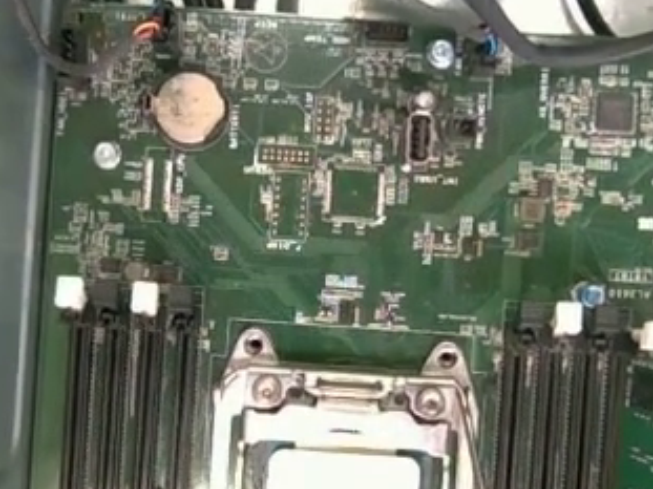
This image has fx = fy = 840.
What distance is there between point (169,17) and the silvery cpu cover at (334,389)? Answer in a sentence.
Measured in 3D, the distance from point (169,17) to the silvery cpu cover at (334,389) is 0.112 m.
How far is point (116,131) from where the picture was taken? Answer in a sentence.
The camera depth at point (116,131) is 0.242 m.
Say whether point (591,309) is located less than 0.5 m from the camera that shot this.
Yes
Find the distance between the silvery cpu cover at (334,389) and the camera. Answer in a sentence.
The silvery cpu cover at (334,389) lies at roughly 0.234 m from the camera.
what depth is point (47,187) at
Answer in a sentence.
Point (47,187) appears at a camera distance of 0.242 m.
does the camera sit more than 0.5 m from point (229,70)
No
